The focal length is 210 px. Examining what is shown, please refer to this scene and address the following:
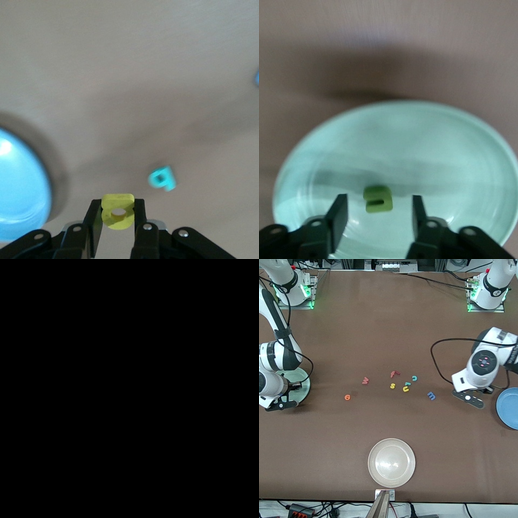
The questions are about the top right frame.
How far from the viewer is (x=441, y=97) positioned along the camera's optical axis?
16.1 cm

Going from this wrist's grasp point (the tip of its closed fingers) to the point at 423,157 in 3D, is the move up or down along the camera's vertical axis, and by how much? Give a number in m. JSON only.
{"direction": "up", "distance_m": 0.037}

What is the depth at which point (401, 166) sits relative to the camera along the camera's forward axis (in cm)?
17.8

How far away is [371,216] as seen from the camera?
0.196m

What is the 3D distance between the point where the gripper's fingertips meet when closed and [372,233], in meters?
0.059

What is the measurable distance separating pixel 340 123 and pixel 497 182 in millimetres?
139

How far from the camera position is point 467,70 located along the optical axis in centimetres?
15.3

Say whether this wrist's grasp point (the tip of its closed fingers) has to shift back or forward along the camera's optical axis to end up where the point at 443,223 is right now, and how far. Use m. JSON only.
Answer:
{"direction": "back", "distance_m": 0.044}

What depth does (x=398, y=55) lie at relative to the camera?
149 millimetres

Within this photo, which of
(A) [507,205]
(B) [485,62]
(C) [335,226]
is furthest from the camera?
(A) [507,205]

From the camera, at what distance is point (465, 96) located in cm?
16.1

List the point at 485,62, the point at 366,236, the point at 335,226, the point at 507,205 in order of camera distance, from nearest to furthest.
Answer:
the point at 335,226 < the point at 485,62 < the point at 507,205 < the point at 366,236

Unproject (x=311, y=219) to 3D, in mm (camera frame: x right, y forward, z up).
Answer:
(-45, 122, -52)

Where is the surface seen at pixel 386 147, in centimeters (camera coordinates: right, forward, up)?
(-0.1, 17.0, -1.5)

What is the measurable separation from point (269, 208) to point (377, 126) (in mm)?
134

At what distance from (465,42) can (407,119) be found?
0.069 meters

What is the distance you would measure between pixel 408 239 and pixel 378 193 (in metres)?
0.069

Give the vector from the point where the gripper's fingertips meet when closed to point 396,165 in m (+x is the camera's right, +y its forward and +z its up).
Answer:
(0.013, 0.013, 0.030)

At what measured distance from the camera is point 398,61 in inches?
5.91

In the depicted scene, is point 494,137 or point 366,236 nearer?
point 494,137

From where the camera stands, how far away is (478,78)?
0.155 metres

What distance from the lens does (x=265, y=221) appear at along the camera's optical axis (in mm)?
203

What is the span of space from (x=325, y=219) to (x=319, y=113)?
0.078 metres

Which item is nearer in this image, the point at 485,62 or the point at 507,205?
the point at 485,62

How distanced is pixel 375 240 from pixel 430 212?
6.3cm

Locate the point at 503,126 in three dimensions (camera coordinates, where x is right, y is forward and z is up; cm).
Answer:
(9.6, 17.0, 0.3)

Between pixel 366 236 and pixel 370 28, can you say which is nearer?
pixel 370 28
